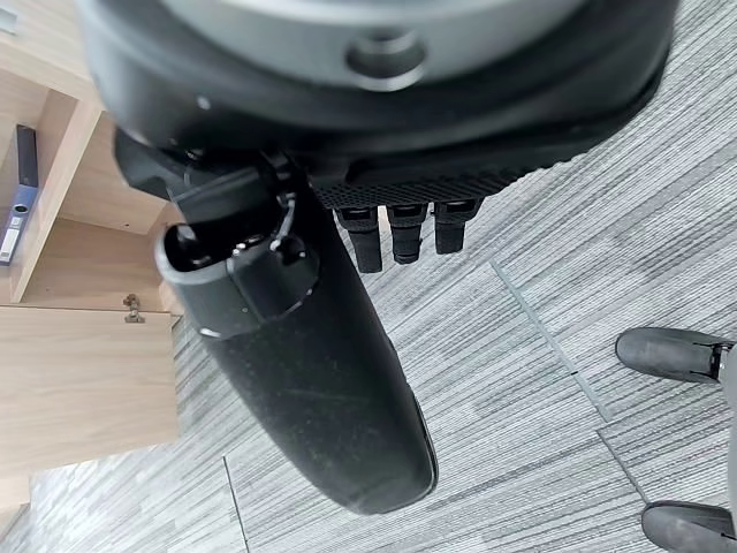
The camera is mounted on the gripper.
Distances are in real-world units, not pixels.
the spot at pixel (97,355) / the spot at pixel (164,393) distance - 0.213m
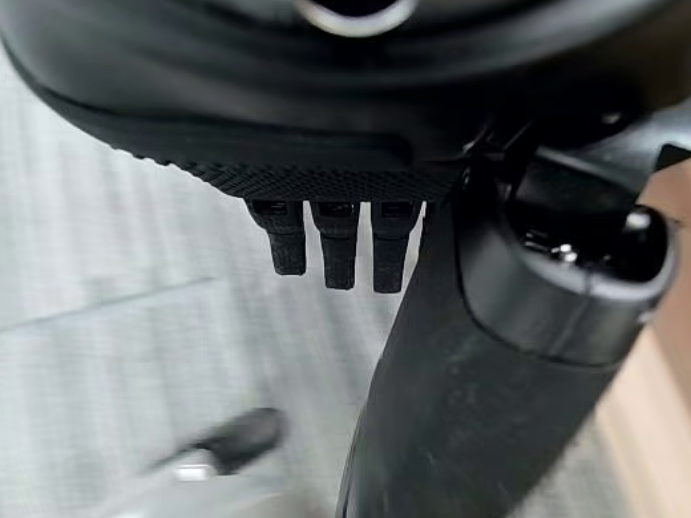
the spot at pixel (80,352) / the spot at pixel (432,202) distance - 0.615m
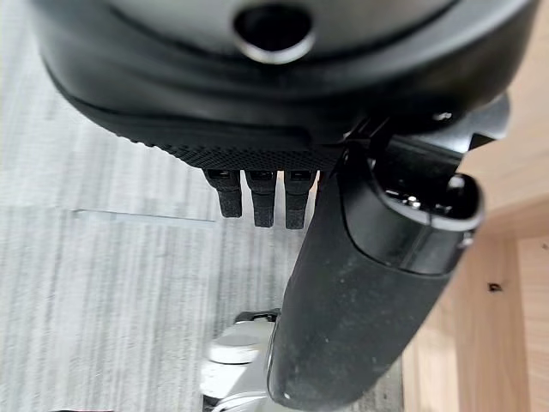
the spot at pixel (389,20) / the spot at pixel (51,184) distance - 0.743m
